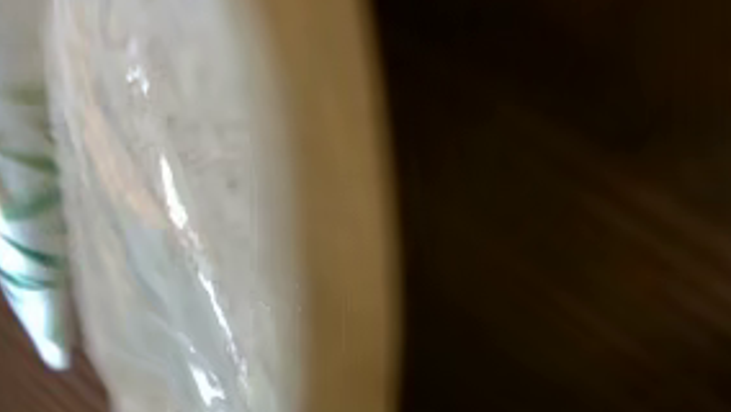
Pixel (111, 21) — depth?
Approximately 125 millimeters.

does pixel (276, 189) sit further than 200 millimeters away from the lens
No.

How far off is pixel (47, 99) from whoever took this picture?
157 millimeters from the camera.

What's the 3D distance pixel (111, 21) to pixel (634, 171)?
approx 79 millimeters

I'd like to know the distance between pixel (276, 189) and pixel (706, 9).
Around 59 millimeters.

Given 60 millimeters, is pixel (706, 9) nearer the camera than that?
No.

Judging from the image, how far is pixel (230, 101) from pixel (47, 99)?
About 60 millimeters apart.

